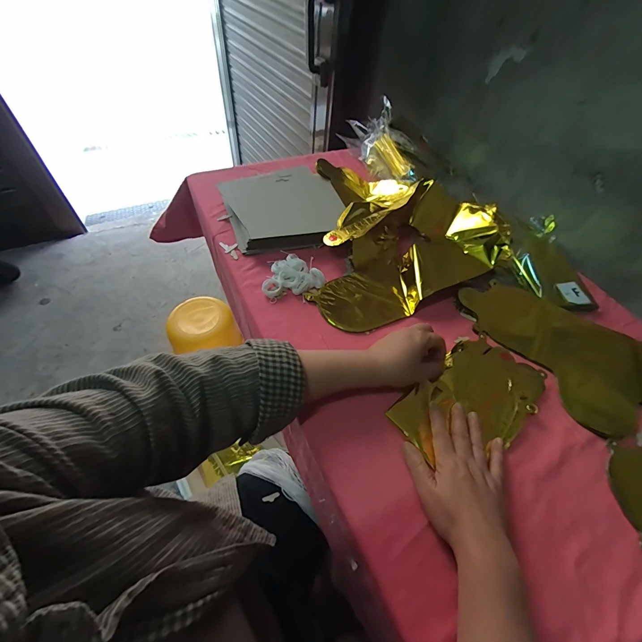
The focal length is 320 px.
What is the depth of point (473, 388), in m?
0.405
